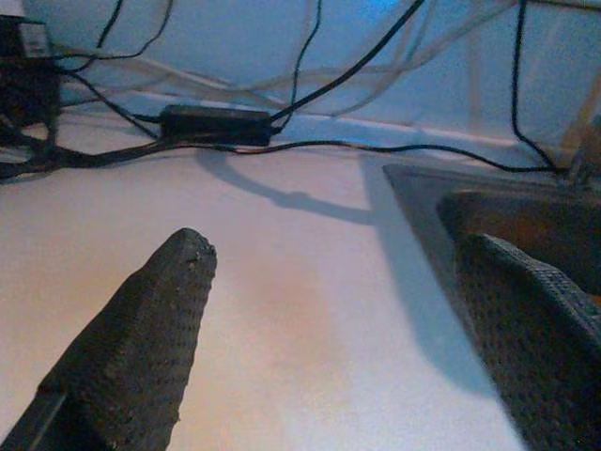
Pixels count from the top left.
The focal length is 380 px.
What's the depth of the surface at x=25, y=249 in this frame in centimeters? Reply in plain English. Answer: About 24.2cm from the camera.
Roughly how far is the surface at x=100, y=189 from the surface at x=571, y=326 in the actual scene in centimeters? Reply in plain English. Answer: Close to 34.4cm.
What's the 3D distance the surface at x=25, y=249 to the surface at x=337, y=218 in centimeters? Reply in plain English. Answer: Somewhere around 22.7cm.
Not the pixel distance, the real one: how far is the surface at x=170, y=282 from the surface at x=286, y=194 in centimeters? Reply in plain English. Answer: About 29.0cm, straight-line.
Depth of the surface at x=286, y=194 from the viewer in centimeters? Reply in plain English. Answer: I'd estimate 36.2cm.
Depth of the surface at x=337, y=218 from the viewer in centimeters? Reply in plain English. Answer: Around 33.1cm.
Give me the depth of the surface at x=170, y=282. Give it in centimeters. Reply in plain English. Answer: Around 7.5cm.
